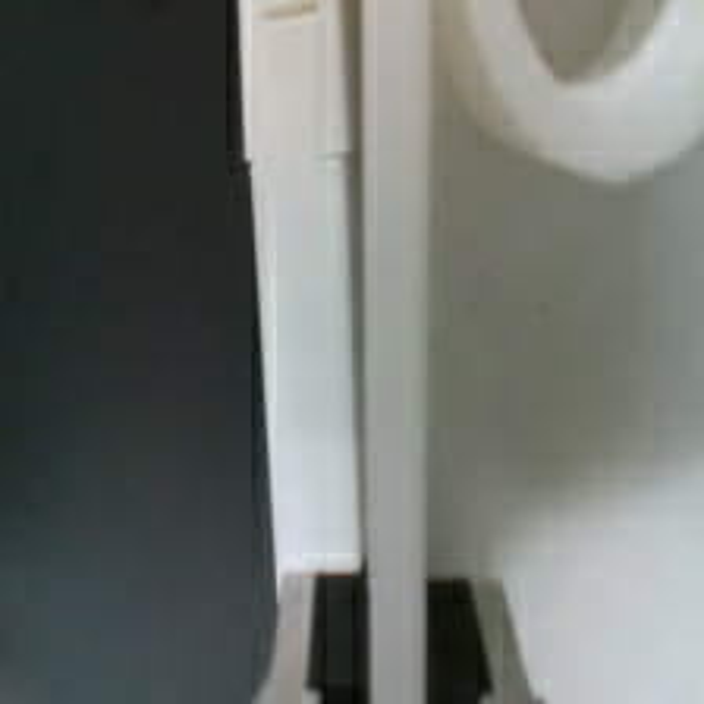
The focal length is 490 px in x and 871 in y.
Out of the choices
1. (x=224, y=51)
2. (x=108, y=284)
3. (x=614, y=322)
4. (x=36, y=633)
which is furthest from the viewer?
(x=36, y=633)

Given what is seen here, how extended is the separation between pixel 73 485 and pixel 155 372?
43mm

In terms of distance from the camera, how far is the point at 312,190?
0.331ft

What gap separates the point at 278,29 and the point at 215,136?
0.141 feet

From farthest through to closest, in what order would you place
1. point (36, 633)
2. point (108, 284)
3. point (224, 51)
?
1. point (36, 633)
2. point (108, 284)
3. point (224, 51)

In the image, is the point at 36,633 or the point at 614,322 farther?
the point at 36,633

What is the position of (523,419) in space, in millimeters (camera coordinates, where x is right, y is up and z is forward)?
(29, -7, 85)

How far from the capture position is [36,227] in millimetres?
154

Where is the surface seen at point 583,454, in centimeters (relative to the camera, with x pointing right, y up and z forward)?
(3.8, -1.0, 8.4)

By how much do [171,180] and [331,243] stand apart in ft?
0.202

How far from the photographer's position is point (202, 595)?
158 mm

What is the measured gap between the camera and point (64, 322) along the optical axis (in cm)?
15.7

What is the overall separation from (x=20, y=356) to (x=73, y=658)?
0.064m

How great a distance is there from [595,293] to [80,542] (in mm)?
165

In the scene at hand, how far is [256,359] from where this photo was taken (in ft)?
0.461

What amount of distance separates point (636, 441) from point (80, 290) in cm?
15.0

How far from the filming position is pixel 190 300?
144 millimetres

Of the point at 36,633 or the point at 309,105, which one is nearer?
the point at 309,105

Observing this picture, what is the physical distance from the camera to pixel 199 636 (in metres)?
0.161

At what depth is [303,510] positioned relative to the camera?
0.112 metres

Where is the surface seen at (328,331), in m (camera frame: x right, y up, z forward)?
(-0.006, 0.002, 0.105)

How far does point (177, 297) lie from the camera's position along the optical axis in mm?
145

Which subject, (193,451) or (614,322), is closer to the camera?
(614,322)
